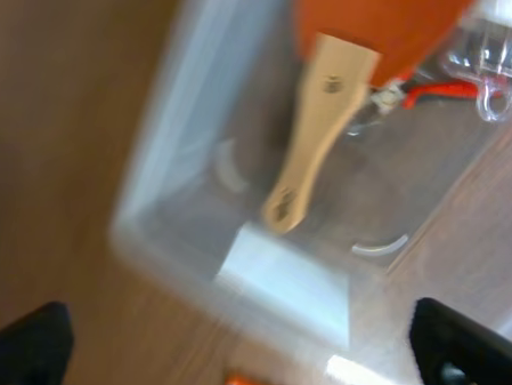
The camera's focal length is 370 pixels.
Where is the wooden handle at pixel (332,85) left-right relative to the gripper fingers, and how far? 0.052 m to the right
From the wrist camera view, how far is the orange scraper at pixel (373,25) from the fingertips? 0.178 m
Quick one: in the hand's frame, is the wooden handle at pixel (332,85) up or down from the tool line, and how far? 0.031 m up
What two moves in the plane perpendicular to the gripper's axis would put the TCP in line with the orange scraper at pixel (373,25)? 0.071 m to the right and 0.063 m up
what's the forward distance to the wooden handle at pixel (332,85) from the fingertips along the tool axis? 0.151 m
